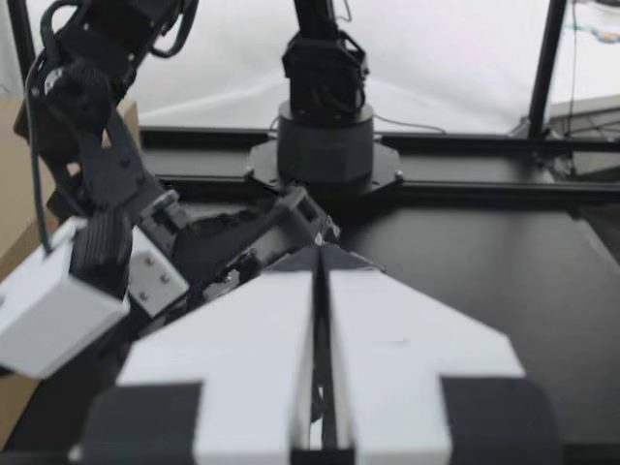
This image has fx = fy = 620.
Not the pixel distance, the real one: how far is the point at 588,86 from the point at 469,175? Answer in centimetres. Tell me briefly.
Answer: distance from the point at 588,86 to the point at 469,175 is roughly 46.7 centimetres
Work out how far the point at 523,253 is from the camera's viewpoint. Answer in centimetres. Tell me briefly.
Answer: Looking through the camera, the point at 523,253 is about 67.1 centimetres away.
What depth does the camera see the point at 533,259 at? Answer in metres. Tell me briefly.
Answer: From where the picture was taken, the point at 533,259 is about 0.662 metres away.
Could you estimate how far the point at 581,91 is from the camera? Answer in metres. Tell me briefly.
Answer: The depth of the point at 581,91 is 1.119 metres.
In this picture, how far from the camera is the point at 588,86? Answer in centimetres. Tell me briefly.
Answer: From the lens, the point at 588,86 is about 114.2 centimetres away.
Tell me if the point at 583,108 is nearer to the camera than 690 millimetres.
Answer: no
